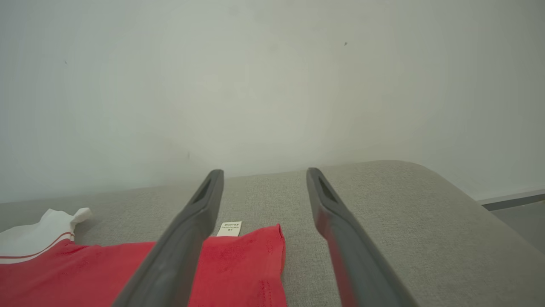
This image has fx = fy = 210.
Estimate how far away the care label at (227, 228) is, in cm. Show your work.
Real size ≈ 2.7 cm
Edges: (219, 228), (240, 228)
Apparent size = 240 - 219 = 21 px
Distance from the camera = focal length × real size / apparent size = 210 × 2.7 / 21 = 27.0 cm
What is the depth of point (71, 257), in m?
0.236
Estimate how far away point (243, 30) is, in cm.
39.3
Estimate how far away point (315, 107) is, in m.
0.465
